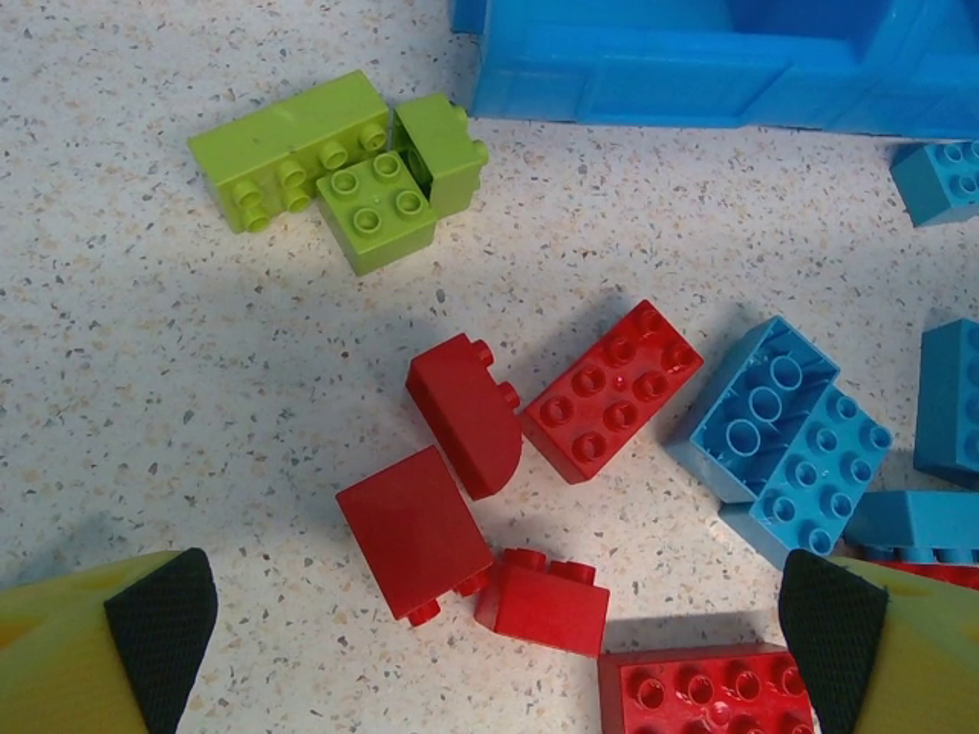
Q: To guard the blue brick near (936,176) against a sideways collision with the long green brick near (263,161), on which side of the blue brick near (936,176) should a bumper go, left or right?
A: left
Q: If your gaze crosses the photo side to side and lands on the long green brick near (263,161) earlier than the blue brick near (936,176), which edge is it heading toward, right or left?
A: right
